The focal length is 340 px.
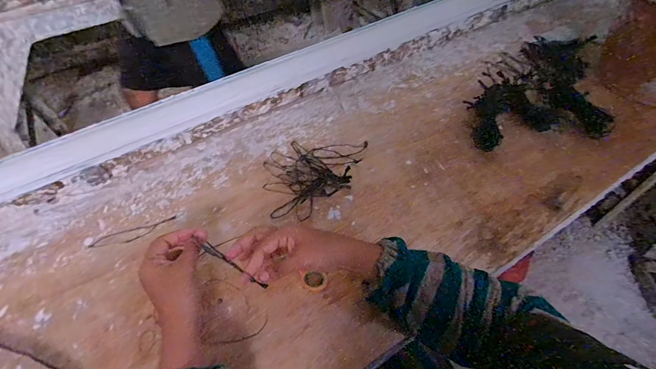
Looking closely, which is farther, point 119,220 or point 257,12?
point 257,12

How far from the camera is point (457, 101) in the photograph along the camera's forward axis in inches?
26.29

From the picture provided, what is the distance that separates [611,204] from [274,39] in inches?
89.48

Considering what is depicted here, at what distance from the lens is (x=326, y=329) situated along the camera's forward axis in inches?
17.03

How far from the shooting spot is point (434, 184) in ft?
1.857

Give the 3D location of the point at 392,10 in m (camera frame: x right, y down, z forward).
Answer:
(0.423, -1.141, 2.175)

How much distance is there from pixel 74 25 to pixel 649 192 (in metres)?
2.115

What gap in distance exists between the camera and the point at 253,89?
0.670 m

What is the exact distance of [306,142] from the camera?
2.066 ft

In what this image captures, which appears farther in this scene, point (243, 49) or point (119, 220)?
point (243, 49)

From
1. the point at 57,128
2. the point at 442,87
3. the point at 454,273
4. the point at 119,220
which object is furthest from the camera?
the point at 57,128

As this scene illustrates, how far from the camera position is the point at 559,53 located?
79.3 cm

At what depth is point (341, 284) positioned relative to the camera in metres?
0.454

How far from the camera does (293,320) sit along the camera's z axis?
1.457 feet

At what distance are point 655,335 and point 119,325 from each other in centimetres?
164.0

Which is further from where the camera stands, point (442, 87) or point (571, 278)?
point (571, 278)

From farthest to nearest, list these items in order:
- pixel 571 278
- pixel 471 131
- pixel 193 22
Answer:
pixel 571 278
pixel 193 22
pixel 471 131

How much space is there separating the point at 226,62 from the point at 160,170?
668 mm

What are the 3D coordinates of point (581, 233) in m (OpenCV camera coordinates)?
(1.071, 0.205, 1.380)

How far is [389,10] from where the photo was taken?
2.195 m

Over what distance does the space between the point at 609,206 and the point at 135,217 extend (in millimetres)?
1660

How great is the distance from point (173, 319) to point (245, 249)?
4.32 inches

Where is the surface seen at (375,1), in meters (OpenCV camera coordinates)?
(0.320, -1.220, 2.211)
